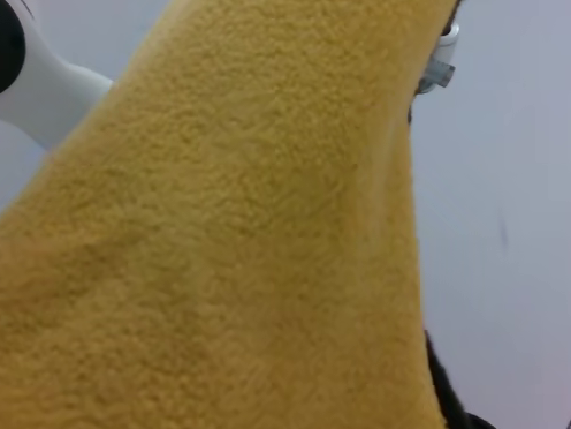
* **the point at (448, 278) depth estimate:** 72.3 cm
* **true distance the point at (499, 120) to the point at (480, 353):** 24.2 cm
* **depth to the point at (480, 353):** 72.3 cm
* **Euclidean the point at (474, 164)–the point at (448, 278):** 12.1 cm
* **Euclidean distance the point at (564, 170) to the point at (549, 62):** 11.2 cm
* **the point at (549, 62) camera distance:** 73.1 cm
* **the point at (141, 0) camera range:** 69.4 cm
